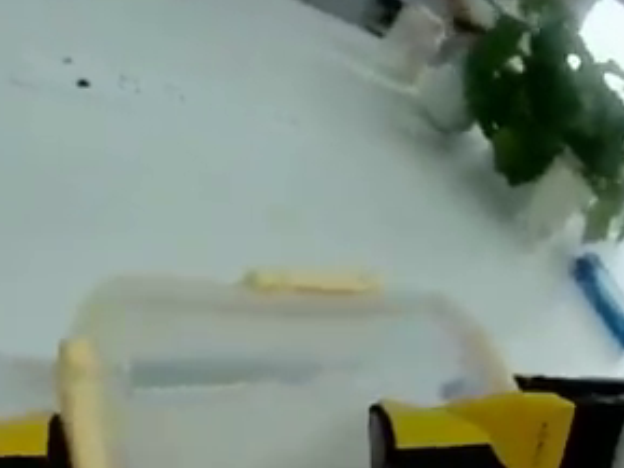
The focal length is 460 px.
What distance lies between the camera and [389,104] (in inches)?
26.22

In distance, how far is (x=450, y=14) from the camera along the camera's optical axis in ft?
3.907

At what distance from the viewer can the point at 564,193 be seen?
1.727 feet

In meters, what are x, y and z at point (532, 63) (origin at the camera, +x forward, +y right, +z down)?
(0.502, 0.287, -0.203)

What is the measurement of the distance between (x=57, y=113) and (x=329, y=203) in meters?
0.213

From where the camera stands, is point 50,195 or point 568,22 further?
point 568,22

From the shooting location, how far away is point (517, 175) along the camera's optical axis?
1.857 ft

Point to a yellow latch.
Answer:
(312, 281)

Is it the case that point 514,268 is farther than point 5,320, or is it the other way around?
point 514,268

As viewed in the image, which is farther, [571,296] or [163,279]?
[571,296]

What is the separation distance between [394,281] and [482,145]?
0.587 meters

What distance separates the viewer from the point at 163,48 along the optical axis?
1.330 ft

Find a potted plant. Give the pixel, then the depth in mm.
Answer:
(558, 115), 495 mm

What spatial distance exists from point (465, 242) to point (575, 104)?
8.96 inches

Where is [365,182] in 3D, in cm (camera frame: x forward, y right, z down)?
(42.3, 5.1, -4.7)

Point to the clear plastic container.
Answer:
[255, 460]

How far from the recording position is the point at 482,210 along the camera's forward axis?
1.841ft

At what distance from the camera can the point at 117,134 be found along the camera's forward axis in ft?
0.909

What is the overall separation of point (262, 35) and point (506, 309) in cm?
46.7

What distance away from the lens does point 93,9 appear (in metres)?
0.394
